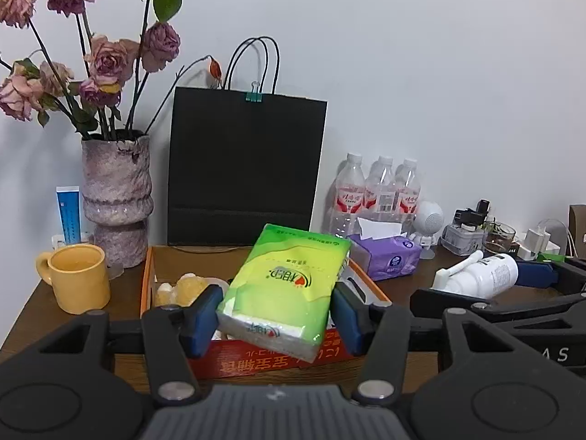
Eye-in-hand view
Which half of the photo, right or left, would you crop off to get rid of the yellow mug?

left

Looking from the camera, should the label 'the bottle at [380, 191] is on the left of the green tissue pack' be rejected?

yes

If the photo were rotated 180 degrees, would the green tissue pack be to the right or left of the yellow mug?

left

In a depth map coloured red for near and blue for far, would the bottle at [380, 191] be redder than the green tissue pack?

no

